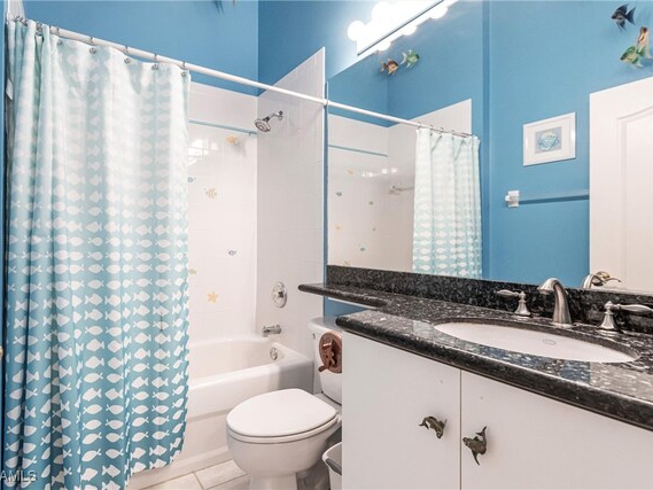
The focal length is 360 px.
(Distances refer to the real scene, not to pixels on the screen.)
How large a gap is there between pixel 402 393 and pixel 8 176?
150 cm

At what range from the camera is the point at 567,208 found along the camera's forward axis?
40.0 inches

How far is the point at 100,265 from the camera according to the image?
4.59 feet

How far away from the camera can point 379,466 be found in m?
0.88

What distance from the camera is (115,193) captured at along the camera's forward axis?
1.42 m

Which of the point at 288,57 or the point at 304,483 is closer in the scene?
the point at 304,483

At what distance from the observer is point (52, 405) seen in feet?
4.36

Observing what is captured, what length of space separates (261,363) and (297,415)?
1087mm

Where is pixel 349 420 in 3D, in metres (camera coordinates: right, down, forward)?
(0.06, 0.48, 0.98)

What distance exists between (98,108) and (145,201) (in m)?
0.39

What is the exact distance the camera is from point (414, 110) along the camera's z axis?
149 cm

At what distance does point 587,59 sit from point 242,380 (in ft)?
5.86

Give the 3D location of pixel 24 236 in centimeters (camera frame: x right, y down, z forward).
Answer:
(-106, -3, 125)

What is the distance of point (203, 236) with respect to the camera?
242 cm

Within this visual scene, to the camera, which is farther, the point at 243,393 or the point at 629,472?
the point at 243,393

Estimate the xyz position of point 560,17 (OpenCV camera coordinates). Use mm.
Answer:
(673, -653, 1035)

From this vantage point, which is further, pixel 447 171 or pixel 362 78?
pixel 362 78

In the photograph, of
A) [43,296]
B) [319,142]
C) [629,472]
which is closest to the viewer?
[629,472]

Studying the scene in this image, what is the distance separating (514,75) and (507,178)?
33 centimetres

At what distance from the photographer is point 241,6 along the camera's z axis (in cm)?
258

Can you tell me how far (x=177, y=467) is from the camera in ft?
5.51

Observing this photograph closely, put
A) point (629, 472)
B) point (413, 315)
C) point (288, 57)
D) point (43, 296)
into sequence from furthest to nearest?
point (288, 57) > point (43, 296) > point (413, 315) > point (629, 472)

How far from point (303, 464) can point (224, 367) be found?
1227mm
